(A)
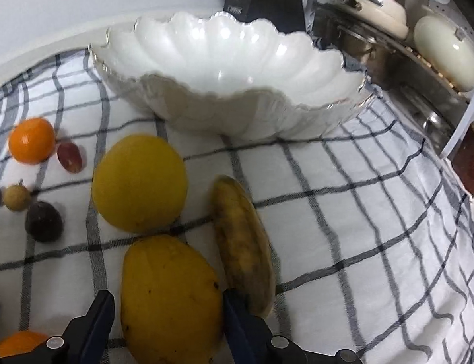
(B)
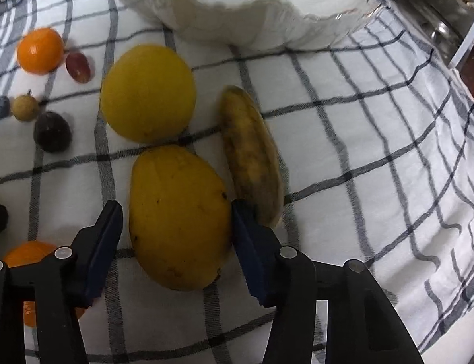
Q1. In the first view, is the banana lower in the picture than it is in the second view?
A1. yes

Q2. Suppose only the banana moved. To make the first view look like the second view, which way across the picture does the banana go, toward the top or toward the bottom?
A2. toward the top

